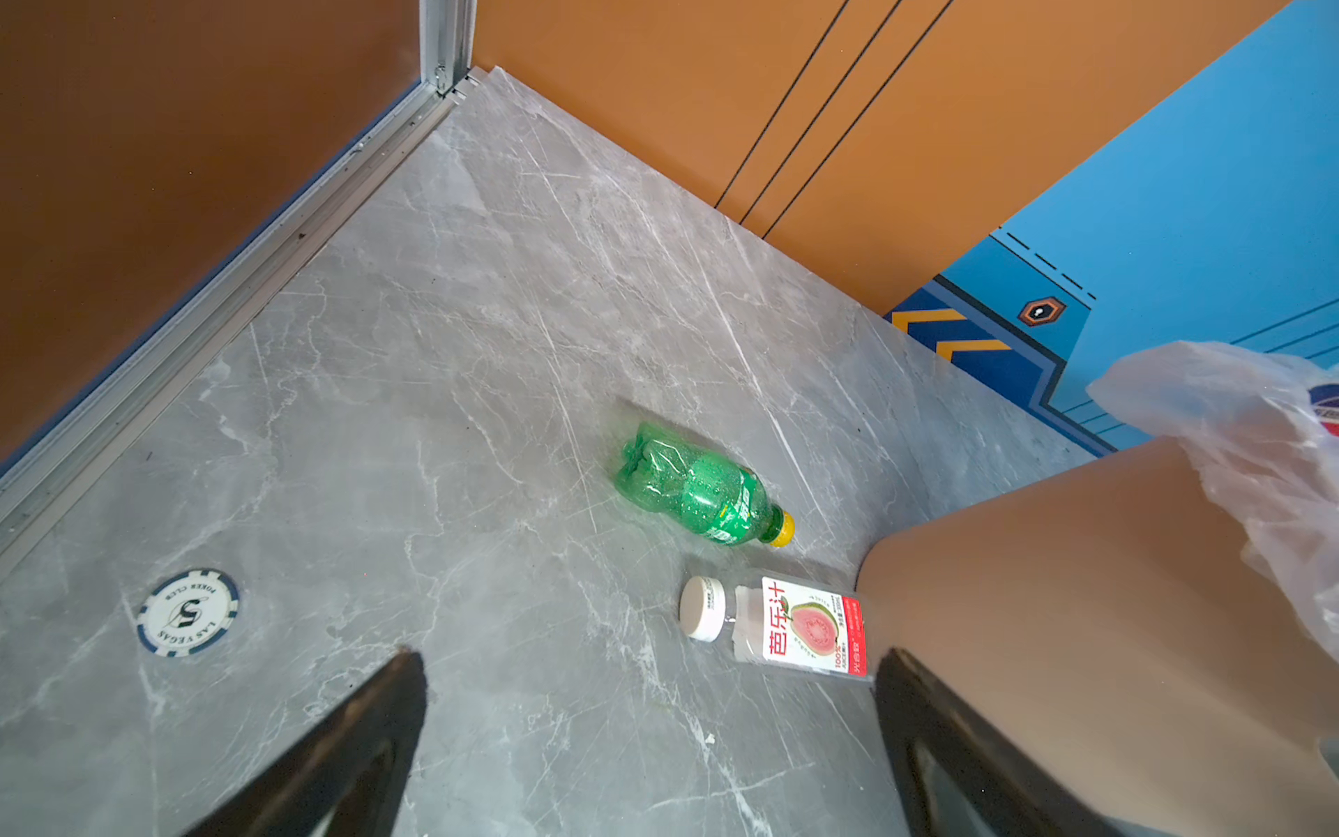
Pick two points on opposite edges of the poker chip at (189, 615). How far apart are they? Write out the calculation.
Actual size ~ 3.9 cm
Edge pixels: (171, 578), (204, 646)
Size in the image = sqrt((204 - 171)**2 + (646 - 578)**2) = 76 px
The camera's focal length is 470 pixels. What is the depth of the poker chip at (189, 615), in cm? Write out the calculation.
Distance = focal length * actual size / size in the image = 470 * 3.9 / 76 = 24.1 cm
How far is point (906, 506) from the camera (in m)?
0.508
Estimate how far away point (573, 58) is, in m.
0.507
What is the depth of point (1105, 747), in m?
0.260
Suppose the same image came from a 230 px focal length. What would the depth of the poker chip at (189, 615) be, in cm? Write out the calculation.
Distance = focal length * actual size / size in the image = 230 * 3.9 / 76 = 11.8 cm
